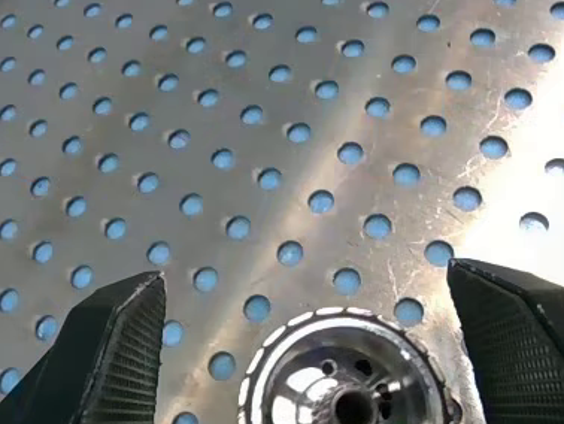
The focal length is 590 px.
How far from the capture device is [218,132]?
16.1cm

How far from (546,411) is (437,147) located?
83 millimetres

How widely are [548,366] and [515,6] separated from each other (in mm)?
116

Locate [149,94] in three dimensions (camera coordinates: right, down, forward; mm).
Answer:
(-39, -35, 172)

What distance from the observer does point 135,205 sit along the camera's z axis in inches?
6.17

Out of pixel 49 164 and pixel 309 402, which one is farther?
pixel 49 164

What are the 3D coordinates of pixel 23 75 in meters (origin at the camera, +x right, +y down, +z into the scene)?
(-0.084, -0.045, 0.186)

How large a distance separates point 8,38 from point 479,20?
15.1cm

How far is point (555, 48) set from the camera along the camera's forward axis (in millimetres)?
150

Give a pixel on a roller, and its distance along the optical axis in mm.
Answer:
(348, 417), 111 mm

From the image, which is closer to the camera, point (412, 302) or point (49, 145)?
point (412, 302)

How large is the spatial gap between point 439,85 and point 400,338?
0.071 meters

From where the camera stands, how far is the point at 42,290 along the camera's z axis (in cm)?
15.1

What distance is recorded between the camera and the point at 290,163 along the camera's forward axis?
15.2cm

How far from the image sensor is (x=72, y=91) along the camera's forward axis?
18.2 cm

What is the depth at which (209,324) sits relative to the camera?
0.450 feet

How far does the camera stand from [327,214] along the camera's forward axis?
14.4cm

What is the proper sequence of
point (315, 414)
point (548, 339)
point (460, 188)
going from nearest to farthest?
point (548, 339) < point (315, 414) < point (460, 188)
